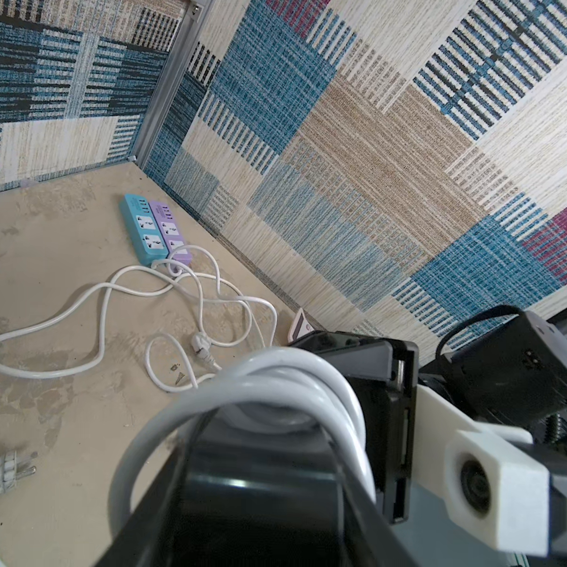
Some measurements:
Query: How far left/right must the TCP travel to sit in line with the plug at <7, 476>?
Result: left: 0.256 m
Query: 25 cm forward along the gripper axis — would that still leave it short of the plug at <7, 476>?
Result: no
